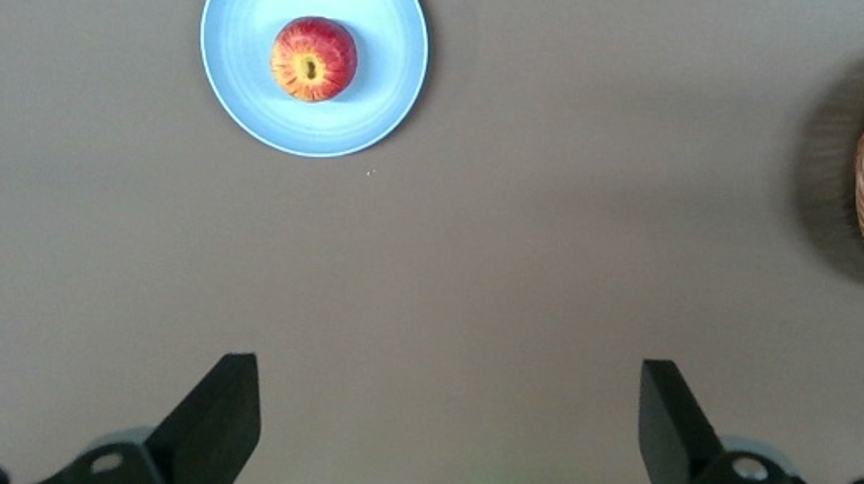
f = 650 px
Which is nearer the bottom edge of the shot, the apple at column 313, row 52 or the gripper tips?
The gripper tips are nearer the bottom of the shot than the apple at column 313, row 52.

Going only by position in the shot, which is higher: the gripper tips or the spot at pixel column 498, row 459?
In the shot, the gripper tips appear higher than the spot at pixel column 498, row 459.

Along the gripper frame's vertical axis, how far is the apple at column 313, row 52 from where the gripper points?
You'd move 111mm up.

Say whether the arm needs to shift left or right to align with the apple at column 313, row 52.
Hmm, left.

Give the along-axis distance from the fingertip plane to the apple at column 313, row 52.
It's 372mm.

